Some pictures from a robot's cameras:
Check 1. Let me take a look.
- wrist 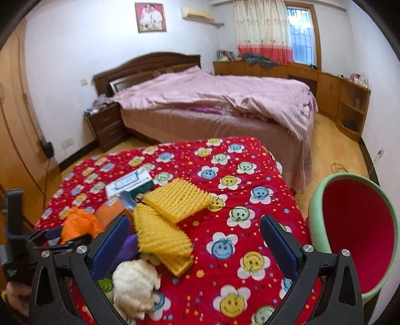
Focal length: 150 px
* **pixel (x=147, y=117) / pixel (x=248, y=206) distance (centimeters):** 130.6
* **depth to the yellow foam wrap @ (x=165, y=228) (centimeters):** 16.4
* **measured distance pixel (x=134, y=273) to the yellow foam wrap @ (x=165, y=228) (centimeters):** 6.4
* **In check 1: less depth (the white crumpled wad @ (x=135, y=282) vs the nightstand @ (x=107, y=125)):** white crumpled wad
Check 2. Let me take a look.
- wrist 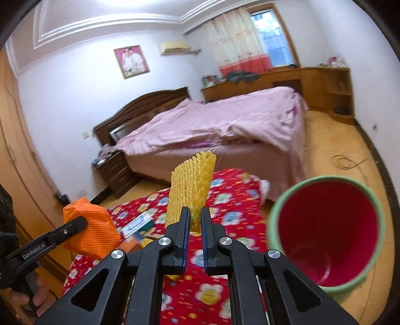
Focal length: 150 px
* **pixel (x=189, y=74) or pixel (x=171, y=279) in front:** pixel (x=171, y=279)
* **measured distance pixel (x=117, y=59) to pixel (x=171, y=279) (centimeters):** 292.8
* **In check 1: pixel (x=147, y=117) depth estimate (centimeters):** 128.8
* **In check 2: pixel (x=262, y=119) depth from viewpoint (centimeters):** 75.7
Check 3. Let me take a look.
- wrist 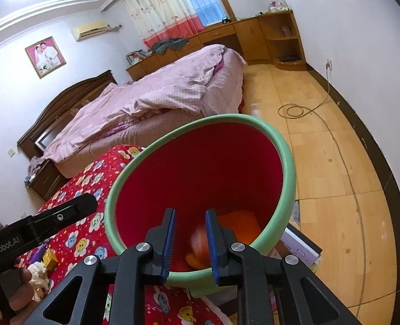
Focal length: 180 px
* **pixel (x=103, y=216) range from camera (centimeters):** 23.7
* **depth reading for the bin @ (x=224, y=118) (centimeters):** 26.2
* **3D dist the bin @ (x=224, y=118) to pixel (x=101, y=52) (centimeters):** 357.5
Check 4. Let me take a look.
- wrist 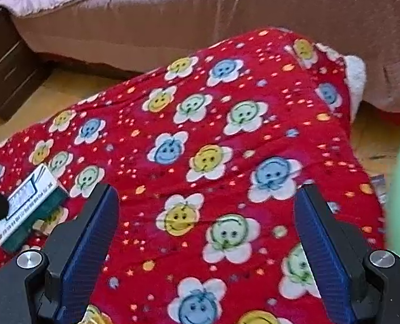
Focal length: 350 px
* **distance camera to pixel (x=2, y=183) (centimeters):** 38.8
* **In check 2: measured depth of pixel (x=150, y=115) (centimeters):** 237.1
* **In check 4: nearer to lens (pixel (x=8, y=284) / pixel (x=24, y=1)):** pixel (x=8, y=284)
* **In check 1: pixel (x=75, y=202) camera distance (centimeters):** 26.5
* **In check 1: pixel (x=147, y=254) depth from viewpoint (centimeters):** 16.7
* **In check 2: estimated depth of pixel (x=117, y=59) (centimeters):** 185.0
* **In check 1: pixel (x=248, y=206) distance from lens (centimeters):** 21.4
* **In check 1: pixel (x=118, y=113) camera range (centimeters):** 160.7
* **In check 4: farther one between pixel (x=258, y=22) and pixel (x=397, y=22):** pixel (x=258, y=22)
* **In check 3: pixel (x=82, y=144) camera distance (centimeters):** 114.3
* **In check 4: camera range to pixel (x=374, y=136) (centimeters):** 80.8
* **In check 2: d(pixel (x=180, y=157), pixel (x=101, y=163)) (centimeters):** 117.3
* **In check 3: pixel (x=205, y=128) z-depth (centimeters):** 28.6
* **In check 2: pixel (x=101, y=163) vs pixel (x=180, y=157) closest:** pixel (x=180, y=157)
